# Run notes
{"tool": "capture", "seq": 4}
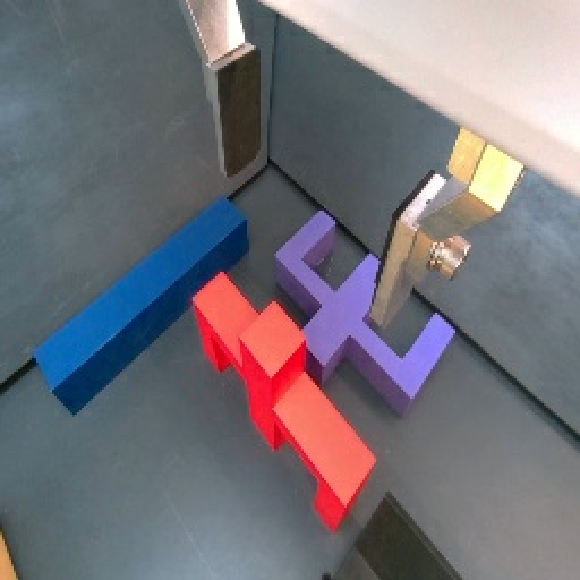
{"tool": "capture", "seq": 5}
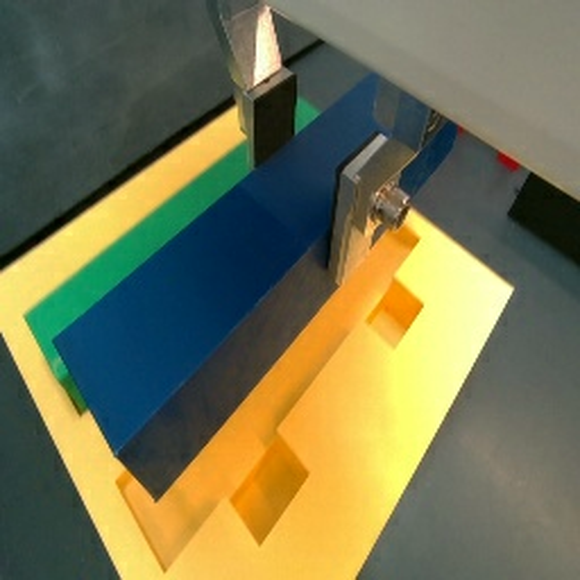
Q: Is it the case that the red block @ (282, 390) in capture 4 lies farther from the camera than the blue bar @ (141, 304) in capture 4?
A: No
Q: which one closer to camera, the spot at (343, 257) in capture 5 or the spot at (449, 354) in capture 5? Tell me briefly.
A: The spot at (343, 257) in capture 5 is in front.
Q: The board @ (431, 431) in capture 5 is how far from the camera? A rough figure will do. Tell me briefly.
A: Its depth is about 18 cm.
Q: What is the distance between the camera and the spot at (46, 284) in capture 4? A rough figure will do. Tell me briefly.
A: The depth is 32 cm.
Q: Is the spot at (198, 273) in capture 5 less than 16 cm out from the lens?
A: Yes
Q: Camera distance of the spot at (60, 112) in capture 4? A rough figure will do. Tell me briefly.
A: Close to 32 cm.
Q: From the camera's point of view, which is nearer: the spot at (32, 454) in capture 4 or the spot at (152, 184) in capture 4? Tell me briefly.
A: Looks like the spot at (32, 454) in capture 4.
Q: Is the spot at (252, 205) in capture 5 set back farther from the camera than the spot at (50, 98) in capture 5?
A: No
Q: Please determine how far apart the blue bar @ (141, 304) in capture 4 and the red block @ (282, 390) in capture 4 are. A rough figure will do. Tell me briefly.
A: Straight line: 15 cm.
